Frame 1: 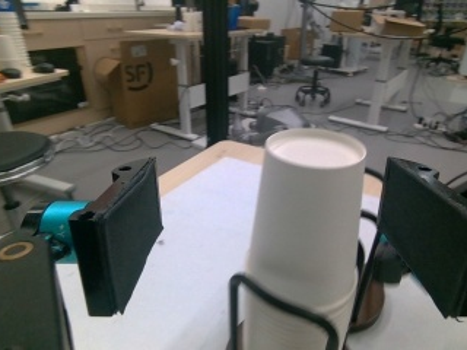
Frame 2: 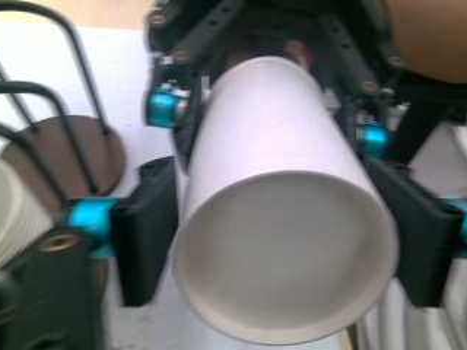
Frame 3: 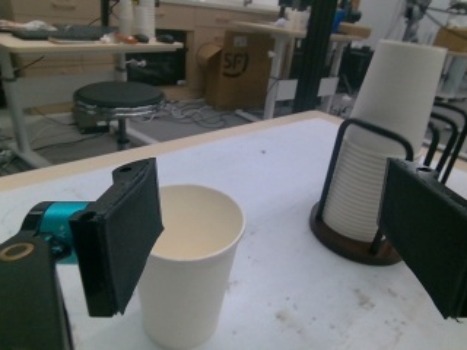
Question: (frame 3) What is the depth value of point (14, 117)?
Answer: 1.54 meters

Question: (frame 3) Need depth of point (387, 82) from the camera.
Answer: 0.26 meters

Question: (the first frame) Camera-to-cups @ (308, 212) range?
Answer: 0.16 meters

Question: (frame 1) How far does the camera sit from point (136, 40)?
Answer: 2.35 meters

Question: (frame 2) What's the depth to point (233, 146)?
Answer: 0.08 meters

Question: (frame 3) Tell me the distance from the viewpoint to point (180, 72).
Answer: 2.82 meters

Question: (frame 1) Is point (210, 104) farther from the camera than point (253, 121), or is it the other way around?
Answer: point (253, 121)

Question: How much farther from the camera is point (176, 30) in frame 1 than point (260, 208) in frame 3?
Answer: 1.83 meters

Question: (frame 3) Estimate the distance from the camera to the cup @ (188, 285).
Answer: 0.18 meters

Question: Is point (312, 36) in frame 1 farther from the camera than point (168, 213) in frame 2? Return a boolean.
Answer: true

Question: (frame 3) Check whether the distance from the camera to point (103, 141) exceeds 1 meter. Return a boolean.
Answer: true

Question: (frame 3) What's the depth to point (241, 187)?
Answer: 0.41 meters

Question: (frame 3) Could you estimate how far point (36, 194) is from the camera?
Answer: 0.36 meters

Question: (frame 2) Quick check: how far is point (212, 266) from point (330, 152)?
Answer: 0.04 meters

